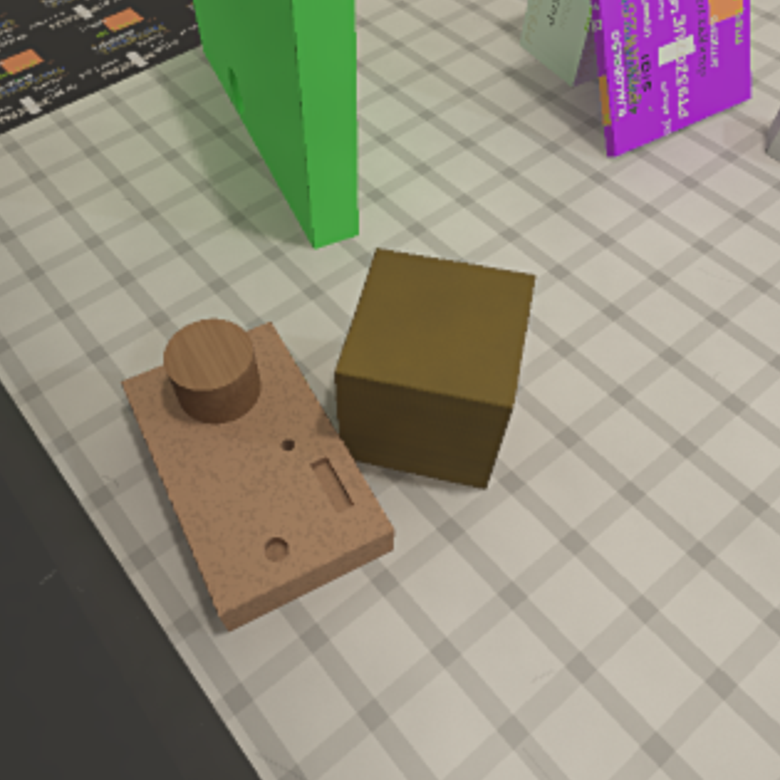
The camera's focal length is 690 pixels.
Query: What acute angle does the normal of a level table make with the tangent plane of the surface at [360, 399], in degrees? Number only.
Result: 0
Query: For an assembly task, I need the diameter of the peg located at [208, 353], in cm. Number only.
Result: 3
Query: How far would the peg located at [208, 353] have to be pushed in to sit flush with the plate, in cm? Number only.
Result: 2
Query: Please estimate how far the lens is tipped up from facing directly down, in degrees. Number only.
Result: 35
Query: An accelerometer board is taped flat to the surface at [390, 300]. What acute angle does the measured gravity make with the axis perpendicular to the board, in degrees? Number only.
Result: 0
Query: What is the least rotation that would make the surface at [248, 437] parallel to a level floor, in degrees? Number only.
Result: 0
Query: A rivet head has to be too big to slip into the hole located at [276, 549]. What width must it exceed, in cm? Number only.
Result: 1
